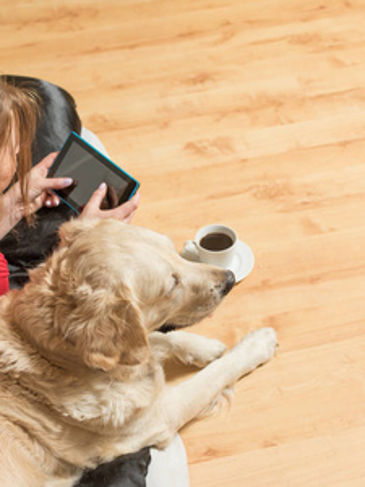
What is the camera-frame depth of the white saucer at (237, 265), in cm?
309.0
